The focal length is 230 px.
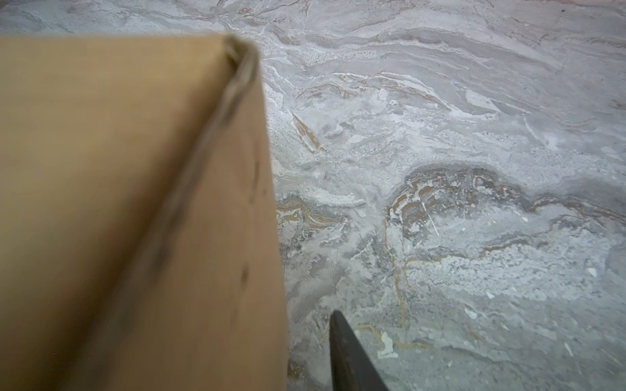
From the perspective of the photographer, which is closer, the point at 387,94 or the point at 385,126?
the point at 385,126

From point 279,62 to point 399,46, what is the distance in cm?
15.1

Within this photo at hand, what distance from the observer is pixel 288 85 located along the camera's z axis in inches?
10.11

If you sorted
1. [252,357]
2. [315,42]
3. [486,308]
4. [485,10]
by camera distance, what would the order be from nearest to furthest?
[252,357], [486,308], [315,42], [485,10]

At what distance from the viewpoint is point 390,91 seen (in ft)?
0.846

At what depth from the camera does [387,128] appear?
233mm

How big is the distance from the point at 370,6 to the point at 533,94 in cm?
22.9

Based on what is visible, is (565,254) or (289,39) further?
(289,39)

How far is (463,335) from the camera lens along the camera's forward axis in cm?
15.6

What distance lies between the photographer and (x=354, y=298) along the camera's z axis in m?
0.161

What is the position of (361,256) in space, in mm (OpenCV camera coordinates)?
(35, 42, 174)

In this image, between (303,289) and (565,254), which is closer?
(303,289)

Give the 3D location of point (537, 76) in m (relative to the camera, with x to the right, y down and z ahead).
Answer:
(0.246, -0.124, 0.279)

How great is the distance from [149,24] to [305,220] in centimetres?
35.7

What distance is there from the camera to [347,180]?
203mm

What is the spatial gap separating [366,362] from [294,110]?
0.217 meters

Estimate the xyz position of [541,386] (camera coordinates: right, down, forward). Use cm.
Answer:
(13.0, 10.2, 14.8)

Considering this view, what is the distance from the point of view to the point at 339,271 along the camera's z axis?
16.8 centimetres

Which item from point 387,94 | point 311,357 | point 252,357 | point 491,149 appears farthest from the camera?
point 387,94

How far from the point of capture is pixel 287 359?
142 mm

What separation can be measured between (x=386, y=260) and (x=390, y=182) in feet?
0.211

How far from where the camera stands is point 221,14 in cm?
32.2

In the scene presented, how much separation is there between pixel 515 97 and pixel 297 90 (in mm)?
229
